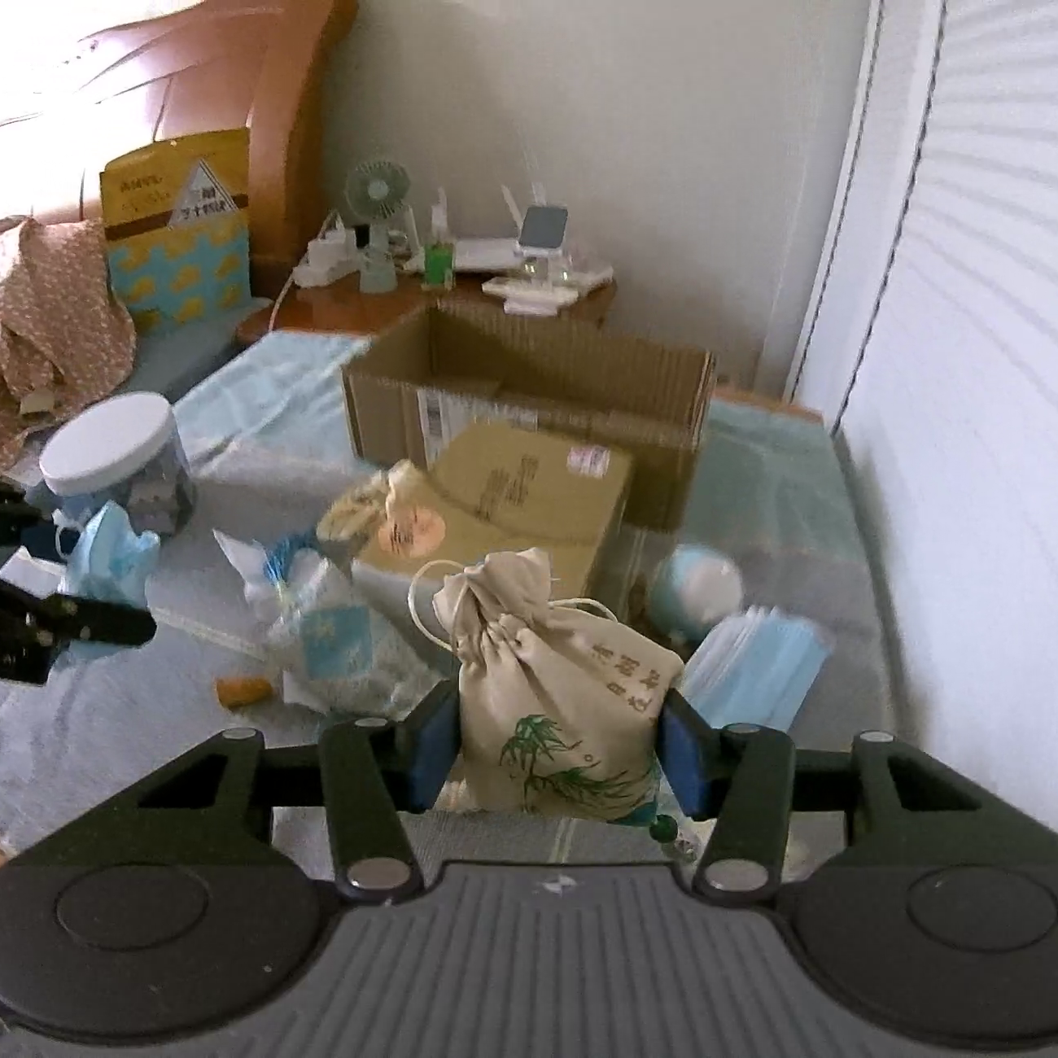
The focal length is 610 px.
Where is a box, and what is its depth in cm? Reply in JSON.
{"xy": [505, 487], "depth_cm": 28.7}
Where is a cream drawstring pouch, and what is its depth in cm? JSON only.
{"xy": [560, 688], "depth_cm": 11.8}
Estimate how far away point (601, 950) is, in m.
0.046
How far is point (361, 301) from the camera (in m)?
0.798
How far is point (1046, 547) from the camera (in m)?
0.195
